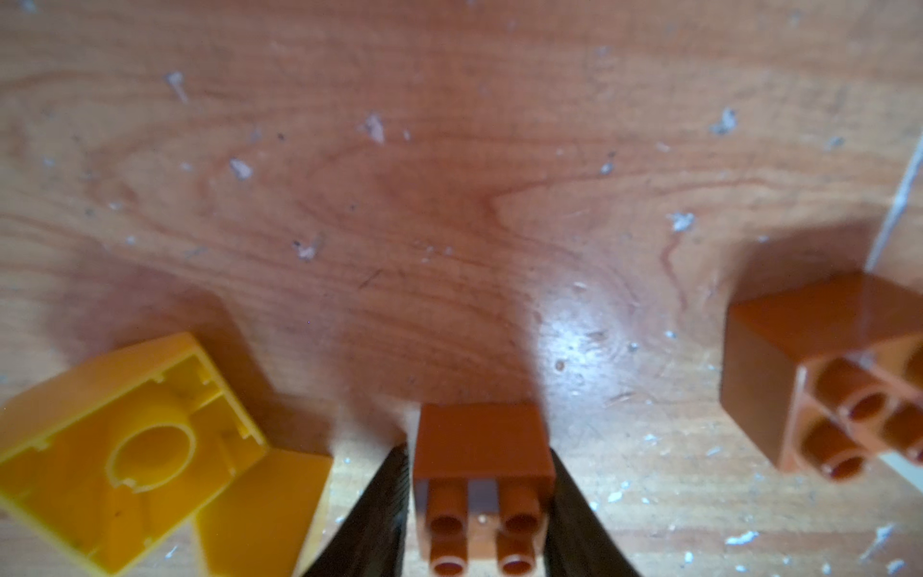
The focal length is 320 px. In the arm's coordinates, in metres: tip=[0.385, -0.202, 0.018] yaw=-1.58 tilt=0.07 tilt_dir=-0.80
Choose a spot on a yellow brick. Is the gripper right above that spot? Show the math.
Yellow brick: pixel (130, 448)
Spot straight below the gripper: (466, 461)
Error right in the picture ~ -0.068 m
Error up in the picture ~ 0.030 m
Picture right, in the arm's axes = (cos(yaw), sin(yaw)) = (cos(-1.58), sin(-1.58)) = (-0.009, -1.000)
Picture up, in the arm's axes = (-sin(yaw), cos(yaw)) = (1.000, -0.009)
Move = error right * picture right + error up * picture up = -0.068 * (-0.009, -1.000) + 0.030 * (1.000, -0.009) = (0.031, 0.068) m
New position = tip + move = (0.385, -0.202) + (0.031, 0.068) = (0.416, -0.134) m
Length of the move = sqrt(0.031**2 + 0.068**2) = 0.075 m
Lined up (within 0.02 m)? 0.075 >= 0.02, so no
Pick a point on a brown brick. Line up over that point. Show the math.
Brown brick: pixel (480, 433)
Spot straight below the gripper: (466, 461)
Error right in the picture ~ 0.003 m
Error up in the picture ~ 0.020 m
Picture right, in the arm's axes = (cos(yaw), sin(yaw)) = (cos(-1.58), sin(-1.58)) = (-0.009, -1.000)
Picture up, in the arm's axes = (-sin(yaw), cos(yaw)) = (1.000, -0.009)
Move = error right * picture right + error up * picture up = 0.003 * (-0.009, -1.000) + 0.020 * (1.000, -0.009) = (0.020, -0.003) m
New position = tip + move = (0.385, -0.202) + (0.020, -0.003) = (0.405, -0.205) m
Length of the move = sqrt(0.020**2 + (-0.003)**2) = 0.02022 m
Lined up before the move (within 0.02 m)? 0.02022 >= 0.02, so no
